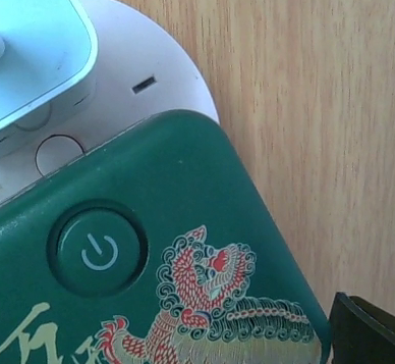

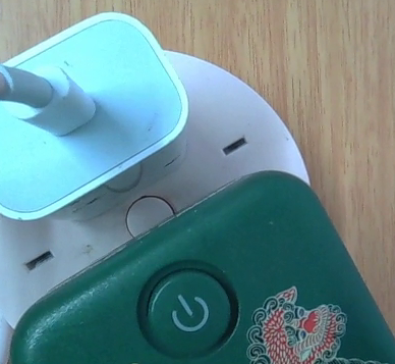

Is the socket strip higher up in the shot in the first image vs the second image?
Yes.
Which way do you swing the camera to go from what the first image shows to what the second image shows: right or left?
Left.
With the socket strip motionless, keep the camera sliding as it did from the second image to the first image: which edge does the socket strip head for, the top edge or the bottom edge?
The top edge.
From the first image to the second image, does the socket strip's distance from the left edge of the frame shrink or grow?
Grow.
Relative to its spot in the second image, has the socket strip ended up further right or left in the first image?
Left.
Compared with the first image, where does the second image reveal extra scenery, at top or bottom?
Top.
